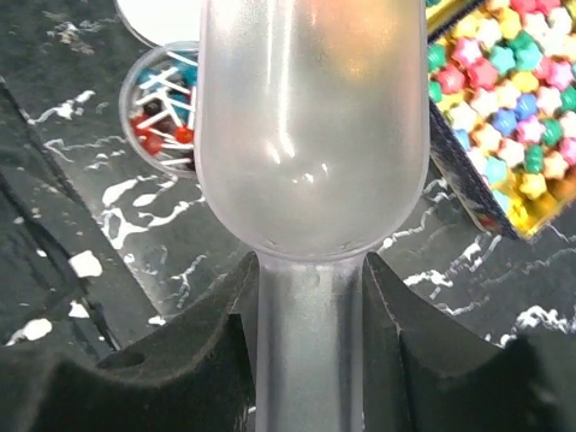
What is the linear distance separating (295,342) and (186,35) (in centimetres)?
29.1

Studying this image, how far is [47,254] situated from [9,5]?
0.542 feet

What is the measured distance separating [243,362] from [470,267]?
0.389m

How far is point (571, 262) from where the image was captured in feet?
1.531

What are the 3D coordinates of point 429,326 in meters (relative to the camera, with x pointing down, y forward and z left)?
(0.019, 0.088, -0.024)

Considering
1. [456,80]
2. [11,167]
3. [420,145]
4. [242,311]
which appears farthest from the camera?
[456,80]

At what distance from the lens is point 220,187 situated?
0.387ft

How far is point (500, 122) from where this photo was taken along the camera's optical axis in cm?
41.2

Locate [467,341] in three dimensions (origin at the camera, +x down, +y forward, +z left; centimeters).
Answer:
(1.9, 8.1, -2.8)

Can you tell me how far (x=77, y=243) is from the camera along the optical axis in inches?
14.80

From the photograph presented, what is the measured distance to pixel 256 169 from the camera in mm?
113

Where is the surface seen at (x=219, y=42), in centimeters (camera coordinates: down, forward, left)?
(-3.8, 11.3, 1.5)

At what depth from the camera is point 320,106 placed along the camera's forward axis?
0.110m

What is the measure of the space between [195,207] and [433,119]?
18.4cm

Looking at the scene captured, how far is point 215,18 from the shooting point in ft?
0.372

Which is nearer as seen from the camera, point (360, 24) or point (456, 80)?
point (360, 24)

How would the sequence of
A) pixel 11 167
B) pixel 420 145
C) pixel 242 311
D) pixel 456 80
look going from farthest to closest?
pixel 456 80, pixel 11 167, pixel 420 145, pixel 242 311

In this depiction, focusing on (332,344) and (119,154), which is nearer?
(332,344)

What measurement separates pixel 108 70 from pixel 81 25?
0.033 meters

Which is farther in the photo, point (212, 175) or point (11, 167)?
point (11, 167)

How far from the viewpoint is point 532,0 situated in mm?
404

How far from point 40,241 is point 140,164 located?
85 mm

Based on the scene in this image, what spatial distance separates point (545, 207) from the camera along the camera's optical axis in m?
0.429
